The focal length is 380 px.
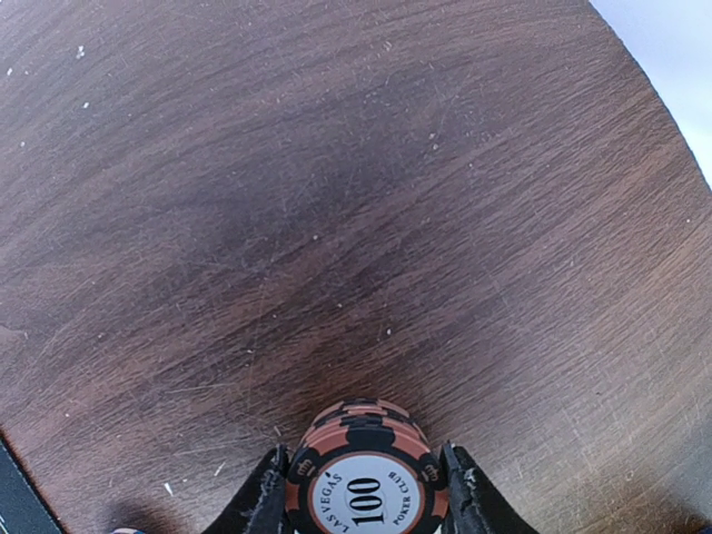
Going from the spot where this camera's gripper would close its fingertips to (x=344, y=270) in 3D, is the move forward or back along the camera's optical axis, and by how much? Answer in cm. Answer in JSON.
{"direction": "forward", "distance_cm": 2.0}

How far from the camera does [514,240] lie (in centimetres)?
11.3

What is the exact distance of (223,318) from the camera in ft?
0.361

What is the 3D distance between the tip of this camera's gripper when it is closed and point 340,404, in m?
0.020

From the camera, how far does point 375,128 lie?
11.6 cm

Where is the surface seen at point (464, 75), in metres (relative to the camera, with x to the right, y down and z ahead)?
(0.036, -0.067, 0.119)

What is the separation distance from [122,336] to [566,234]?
15.3cm

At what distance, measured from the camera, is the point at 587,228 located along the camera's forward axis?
0.372 feet

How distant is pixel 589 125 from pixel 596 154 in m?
0.012

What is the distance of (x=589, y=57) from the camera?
121 millimetres

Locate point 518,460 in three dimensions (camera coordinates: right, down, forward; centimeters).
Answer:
(5.2, 6.5, 10.5)

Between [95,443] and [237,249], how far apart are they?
0.093 m

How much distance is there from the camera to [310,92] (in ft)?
0.386

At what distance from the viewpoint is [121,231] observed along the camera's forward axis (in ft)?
0.370

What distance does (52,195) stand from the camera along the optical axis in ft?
0.374

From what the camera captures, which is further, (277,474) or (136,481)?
(136,481)

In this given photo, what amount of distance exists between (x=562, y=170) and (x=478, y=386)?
78 mm

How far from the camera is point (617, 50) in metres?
0.122

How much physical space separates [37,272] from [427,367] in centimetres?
15.1

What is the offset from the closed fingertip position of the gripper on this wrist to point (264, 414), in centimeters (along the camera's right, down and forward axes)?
(-3.1, -0.8, 1.5)

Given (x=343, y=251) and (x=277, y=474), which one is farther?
(x=343, y=251)

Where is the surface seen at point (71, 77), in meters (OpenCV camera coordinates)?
(-0.130, -0.084, 0.120)

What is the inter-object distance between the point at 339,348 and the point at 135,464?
87mm

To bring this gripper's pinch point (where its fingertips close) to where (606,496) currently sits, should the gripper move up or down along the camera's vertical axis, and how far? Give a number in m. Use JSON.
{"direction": "down", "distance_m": 0.034}

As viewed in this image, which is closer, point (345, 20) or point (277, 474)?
point (277, 474)
